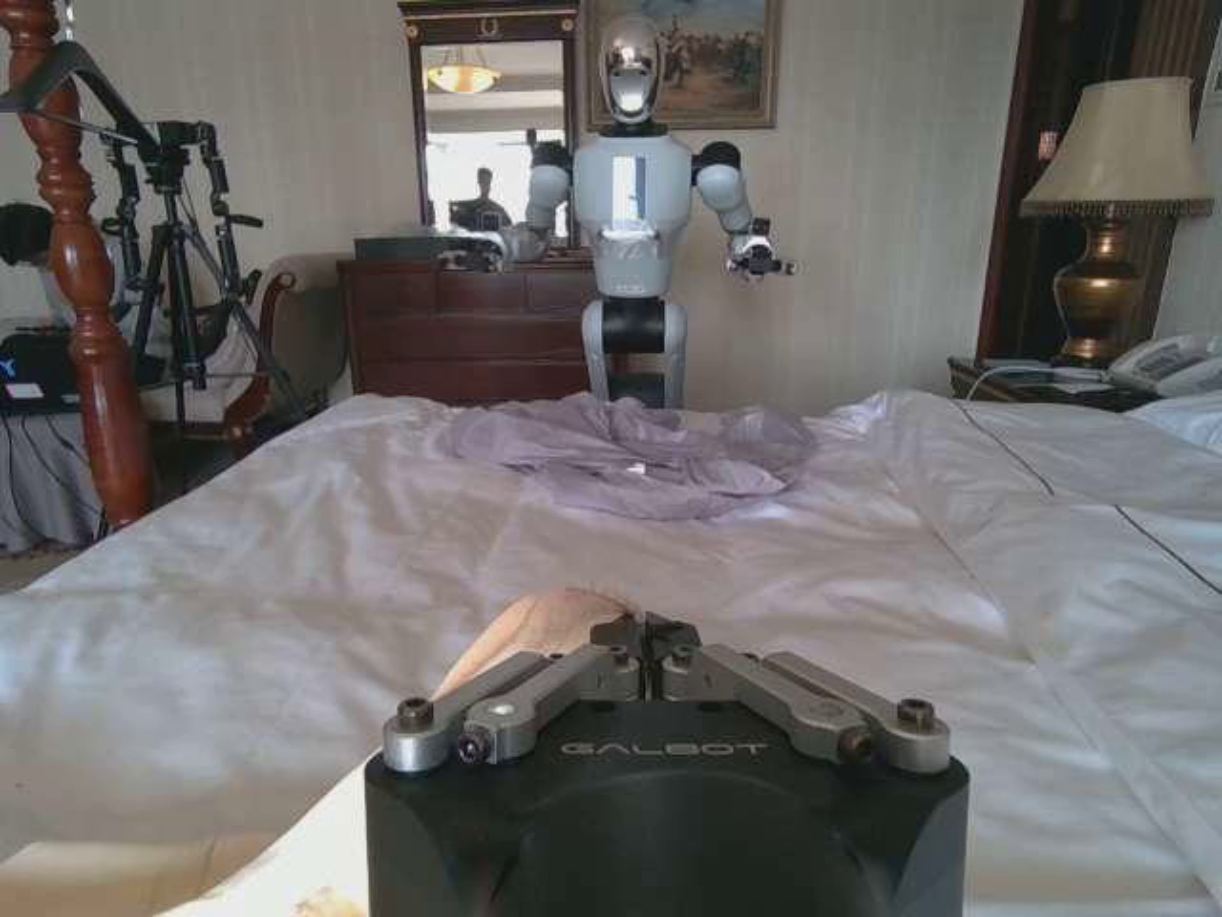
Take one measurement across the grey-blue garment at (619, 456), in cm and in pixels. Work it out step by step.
Actual size ≈ 60.3 cm
Opposite edges: (443, 441), (797, 472)
Size in the image = √((797 - 443)² + (472 - 441)²) = 355 px
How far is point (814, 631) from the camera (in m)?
0.691
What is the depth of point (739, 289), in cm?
339.6
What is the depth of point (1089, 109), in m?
1.924
